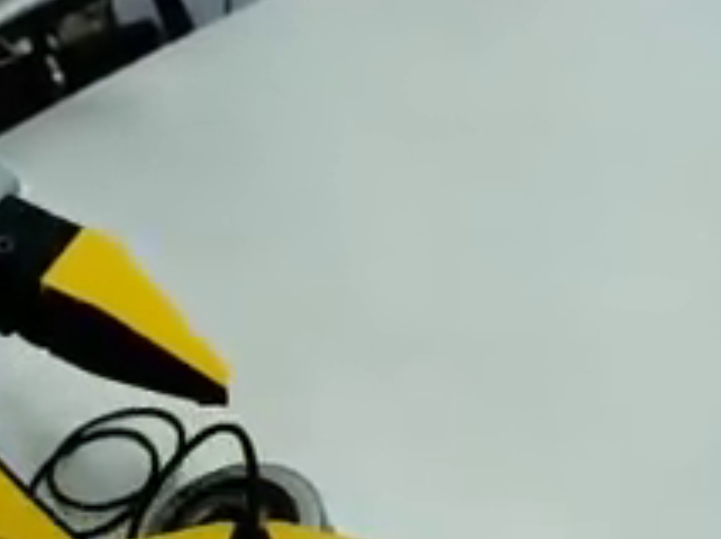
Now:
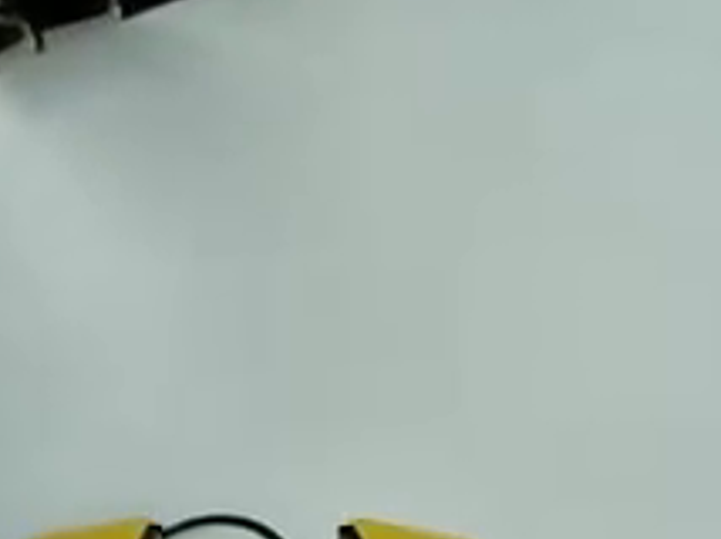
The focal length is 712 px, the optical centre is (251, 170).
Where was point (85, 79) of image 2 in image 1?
[49, 144]
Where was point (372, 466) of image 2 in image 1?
[297, 331]
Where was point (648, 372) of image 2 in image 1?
[520, 226]
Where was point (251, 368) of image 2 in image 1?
[198, 294]
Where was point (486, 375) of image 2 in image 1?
[385, 256]
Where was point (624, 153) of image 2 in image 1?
[501, 92]
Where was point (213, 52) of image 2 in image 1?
[156, 102]
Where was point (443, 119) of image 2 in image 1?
[348, 105]
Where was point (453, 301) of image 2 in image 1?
[357, 217]
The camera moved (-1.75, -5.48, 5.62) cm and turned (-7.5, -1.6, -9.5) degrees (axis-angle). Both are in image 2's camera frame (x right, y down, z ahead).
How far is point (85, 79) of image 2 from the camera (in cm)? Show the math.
Match in image 1: (49, 144)
Lens distortion: small
With the camera's turn undone = (49, 144) rotated by (7.5, 1.6, 9.5) degrees = (82, 19)
Parallax in y = 19 − 79 = -60 px
Pixels from centre = 19 − 170 = -151 px
Depth = (focal length × move down − pixels from centre × move ahead) / parallax = (712 × (-5.48) − (-151) × 5.62) / (-60) = (-3901.76 − (-848.62)) / (-60) = -3053.14 / (-60) = 50.9 cm
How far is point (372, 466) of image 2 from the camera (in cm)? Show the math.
Match in image 1: (297, 331)
Lens distortion: too large to triangulate
Estimated depth ≈ 17.9 cm
